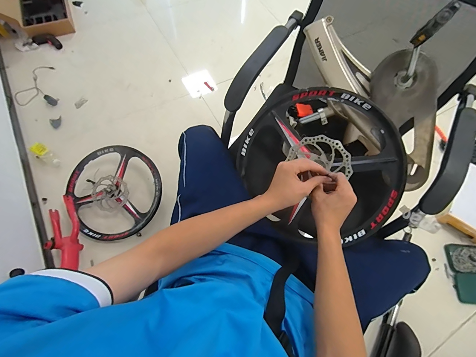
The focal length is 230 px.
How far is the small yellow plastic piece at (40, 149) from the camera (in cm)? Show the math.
Edge pixels: (33, 144), (44, 155)
Actual span: about 7.2 cm
Span in pixels = sqrt((44 - 33)^2 + (155 - 144)^2) = 16 px
Distance from the camera = focal length * actual span / span in pixels = 230 * 7.2 / 16 = 103.5 cm
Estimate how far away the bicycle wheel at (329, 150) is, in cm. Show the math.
Edge pixels: (236, 166), (407, 166)
Actual span: about 43.0 cm
Span in pixels = 407 - 236 = 171 px
Distance from the camera = focal length * actual span / span in pixels = 230 * 43.0 / 171 = 57.8 cm
